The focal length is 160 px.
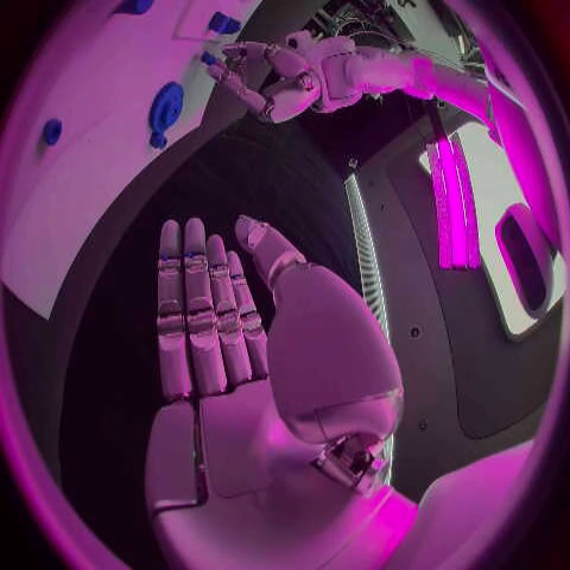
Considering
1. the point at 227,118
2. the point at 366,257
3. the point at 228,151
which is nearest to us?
the point at 227,118

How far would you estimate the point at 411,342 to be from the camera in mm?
1234

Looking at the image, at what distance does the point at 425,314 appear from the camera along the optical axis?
46.07 inches

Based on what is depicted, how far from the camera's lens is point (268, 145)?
4.403 feet

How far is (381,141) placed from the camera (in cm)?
191.7

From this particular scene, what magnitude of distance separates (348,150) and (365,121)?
498 millimetres

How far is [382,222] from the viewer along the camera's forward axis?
180.4 cm

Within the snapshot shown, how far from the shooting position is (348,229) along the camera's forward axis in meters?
2.007

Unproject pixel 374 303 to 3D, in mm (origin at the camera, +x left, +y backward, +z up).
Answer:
(-1043, -1623, -175)

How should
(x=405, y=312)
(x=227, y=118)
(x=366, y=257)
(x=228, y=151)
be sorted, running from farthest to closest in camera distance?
(x=366, y=257) → (x=405, y=312) → (x=228, y=151) → (x=227, y=118)

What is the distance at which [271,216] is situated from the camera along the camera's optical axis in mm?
1093

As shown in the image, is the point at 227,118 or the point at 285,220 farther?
the point at 285,220

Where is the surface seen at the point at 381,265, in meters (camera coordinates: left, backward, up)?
(-1.208, -1.715, 0.181)

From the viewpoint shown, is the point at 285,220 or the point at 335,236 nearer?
the point at 285,220

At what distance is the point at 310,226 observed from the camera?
139.0cm

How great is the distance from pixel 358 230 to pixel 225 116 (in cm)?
215.5

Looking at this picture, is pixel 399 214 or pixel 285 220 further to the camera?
pixel 399 214

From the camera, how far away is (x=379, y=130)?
5.916ft

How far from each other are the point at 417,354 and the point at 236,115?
1.936 metres

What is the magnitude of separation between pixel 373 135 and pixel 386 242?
1531mm

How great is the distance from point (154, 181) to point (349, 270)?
1756 millimetres

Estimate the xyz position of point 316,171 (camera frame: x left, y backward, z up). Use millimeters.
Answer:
(-447, -1860, 1172)

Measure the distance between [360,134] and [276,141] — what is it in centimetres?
161.3
